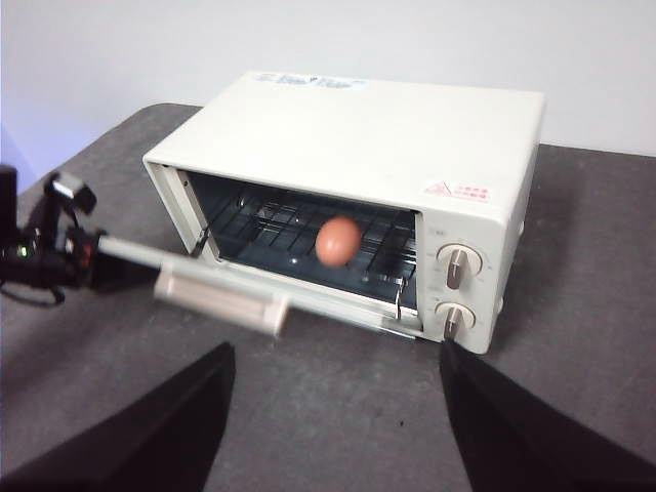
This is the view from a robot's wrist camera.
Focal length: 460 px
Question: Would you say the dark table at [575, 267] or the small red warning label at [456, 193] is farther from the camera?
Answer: dark table

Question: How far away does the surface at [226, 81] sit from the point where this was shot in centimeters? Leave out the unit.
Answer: 92

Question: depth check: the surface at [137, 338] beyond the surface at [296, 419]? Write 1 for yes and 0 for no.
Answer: 1

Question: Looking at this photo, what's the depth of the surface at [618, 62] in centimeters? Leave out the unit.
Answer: 63

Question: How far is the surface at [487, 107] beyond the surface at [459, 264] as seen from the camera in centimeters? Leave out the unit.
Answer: 9

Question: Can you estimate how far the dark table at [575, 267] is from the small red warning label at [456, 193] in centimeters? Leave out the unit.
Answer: 28

